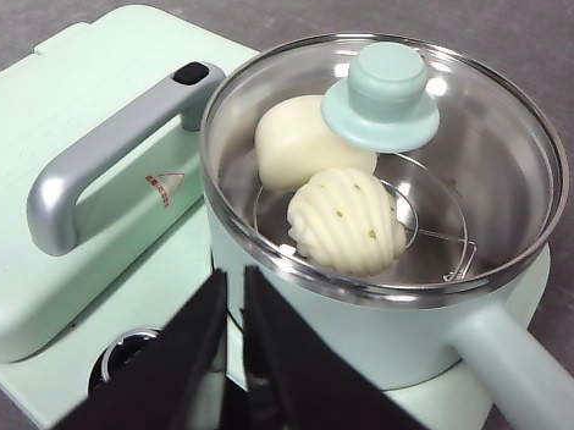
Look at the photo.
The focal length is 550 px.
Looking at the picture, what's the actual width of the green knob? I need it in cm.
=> 4.0
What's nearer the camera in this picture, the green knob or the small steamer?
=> green knob
